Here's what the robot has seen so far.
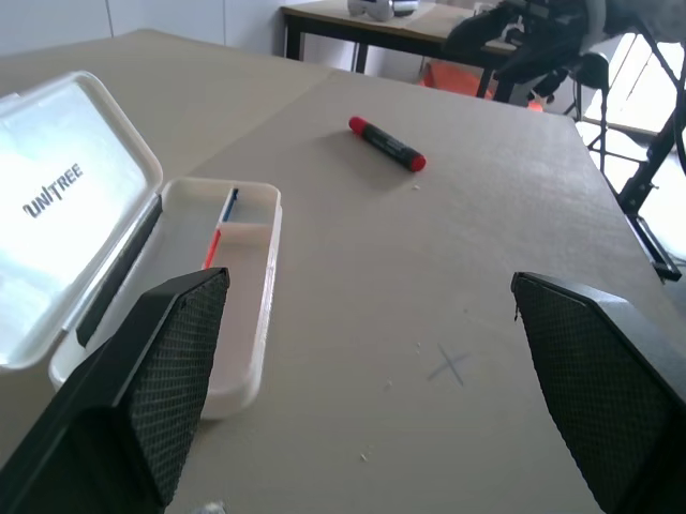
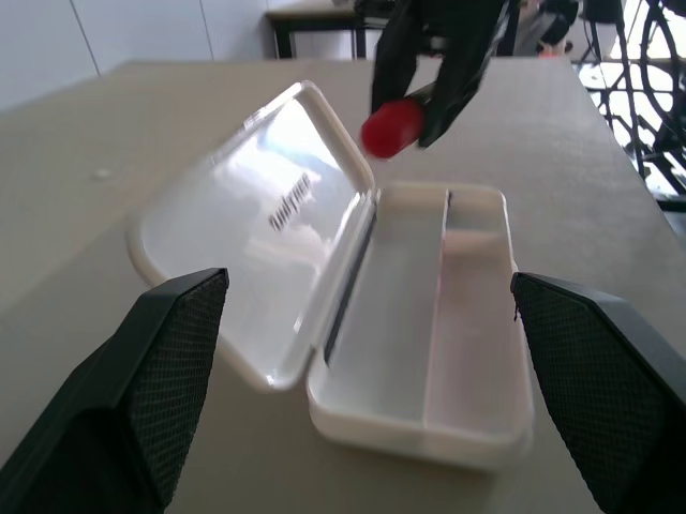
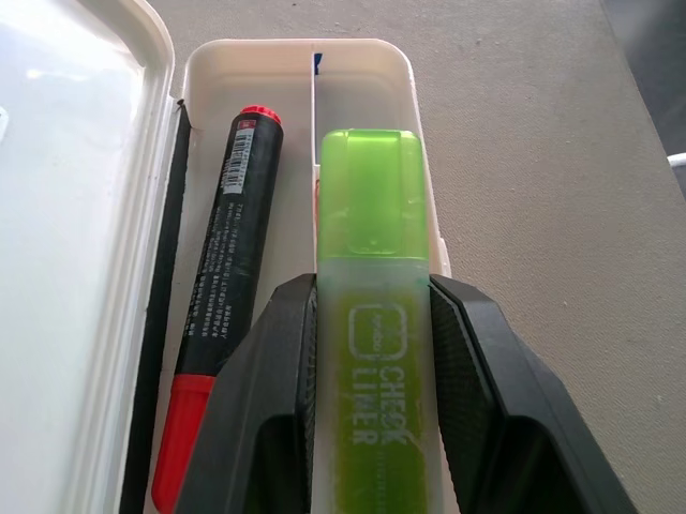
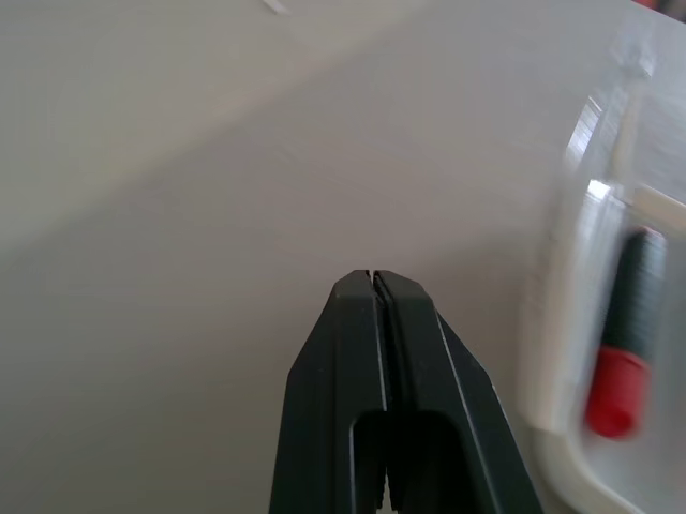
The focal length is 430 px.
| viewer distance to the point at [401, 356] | 6.5 cm |
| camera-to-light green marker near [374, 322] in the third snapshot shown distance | 8.2 cm |
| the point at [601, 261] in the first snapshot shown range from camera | 32.5 cm |
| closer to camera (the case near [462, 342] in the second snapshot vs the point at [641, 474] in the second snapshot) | the point at [641, 474] in the second snapshot |
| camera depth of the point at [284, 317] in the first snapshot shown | 23.4 cm |
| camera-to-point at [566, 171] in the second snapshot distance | 36.9 cm |
